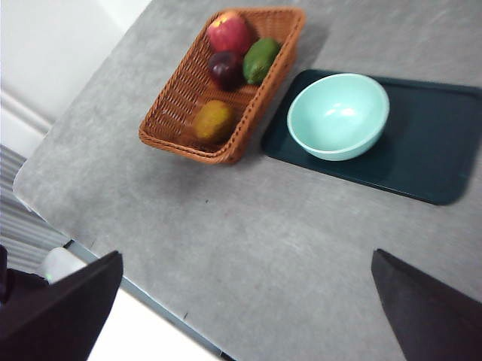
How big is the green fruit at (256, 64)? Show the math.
Physical size ≈ 7.5 cm
Edges: (247, 82), (270, 38)
Size in pixels = √((270 − 247)² + (82 − 38)²) = 50 px
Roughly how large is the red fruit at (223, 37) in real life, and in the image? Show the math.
Physical size ≈ 6.8 cm
Edges: (210, 43), (247, 28)
Size in pixels = √((247 − 210)² + (43 − 28)²) = 40 px
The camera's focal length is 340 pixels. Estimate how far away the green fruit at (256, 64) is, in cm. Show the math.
Depth = focal length × physical size ÷ size in pixels = 340 × 7.5 ÷ 50 = 51.0 cm
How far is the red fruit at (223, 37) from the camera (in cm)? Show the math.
Depth = focal length × physical size ÷ size in pixels = 340 × 6.8 ÷ 40 = 57.8 cm
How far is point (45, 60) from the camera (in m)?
1.306
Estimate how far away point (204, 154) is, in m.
0.470
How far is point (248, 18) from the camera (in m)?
0.584
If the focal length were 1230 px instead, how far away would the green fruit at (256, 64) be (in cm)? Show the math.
Depth = focal length × physical size ÷ size in pixels = 1230 × 7.5 ÷ 50 = 184.5 cm
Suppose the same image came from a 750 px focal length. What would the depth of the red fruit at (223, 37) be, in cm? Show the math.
Depth = focal length × physical size ÷ size in pixels = 750 × 6.8 ÷ 40 = 127.5 cm
